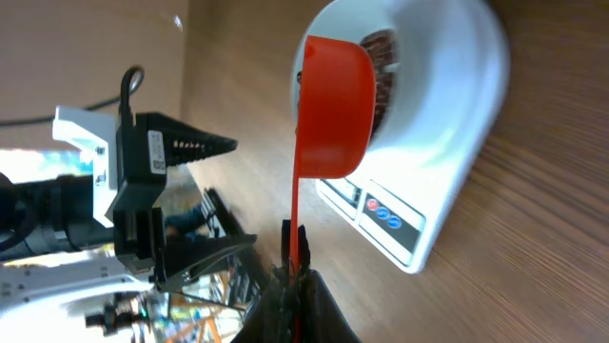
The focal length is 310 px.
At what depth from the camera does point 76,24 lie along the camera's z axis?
2.521 ft

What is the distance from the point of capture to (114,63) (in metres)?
0.85

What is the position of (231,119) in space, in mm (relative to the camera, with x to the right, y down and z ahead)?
(-145, -105, 637)

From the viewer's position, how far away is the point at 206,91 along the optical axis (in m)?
0.77

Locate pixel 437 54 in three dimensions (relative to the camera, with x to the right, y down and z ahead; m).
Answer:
(0.092, -0.079, 0.209)

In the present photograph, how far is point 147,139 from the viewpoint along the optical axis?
185mm

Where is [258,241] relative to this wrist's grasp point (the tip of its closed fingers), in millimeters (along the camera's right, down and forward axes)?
(-78, 92, 459)

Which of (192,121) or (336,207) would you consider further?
(192,121)

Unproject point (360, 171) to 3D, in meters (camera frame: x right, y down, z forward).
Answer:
(0.057, 0.001, 0.303)

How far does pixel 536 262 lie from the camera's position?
0.20 meters

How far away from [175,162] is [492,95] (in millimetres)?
270

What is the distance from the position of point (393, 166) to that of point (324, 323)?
217 millimetres

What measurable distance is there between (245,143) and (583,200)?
0.49 metres

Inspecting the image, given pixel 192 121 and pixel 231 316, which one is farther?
pixel 192 121

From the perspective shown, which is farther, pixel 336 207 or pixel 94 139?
pixel 336 207

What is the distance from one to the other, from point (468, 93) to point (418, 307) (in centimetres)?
19.2

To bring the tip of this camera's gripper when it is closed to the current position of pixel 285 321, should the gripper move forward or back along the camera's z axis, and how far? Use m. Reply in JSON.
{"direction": "back", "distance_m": 0.030}

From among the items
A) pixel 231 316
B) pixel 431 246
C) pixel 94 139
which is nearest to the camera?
pixel 94 139

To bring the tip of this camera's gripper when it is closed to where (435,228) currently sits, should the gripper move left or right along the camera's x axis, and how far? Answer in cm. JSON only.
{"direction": "right", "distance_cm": 10.5}

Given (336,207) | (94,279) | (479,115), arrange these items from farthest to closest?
(94,279) > (336,207) > (479,115)

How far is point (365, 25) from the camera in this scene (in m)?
0.24

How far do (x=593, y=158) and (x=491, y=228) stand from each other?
7.4cm

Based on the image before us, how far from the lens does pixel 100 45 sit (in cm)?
81.3

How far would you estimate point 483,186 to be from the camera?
227 mm

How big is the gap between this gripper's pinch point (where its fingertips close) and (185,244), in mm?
164

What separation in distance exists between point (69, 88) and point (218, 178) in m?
0.51

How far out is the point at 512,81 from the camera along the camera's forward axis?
0.21 metres
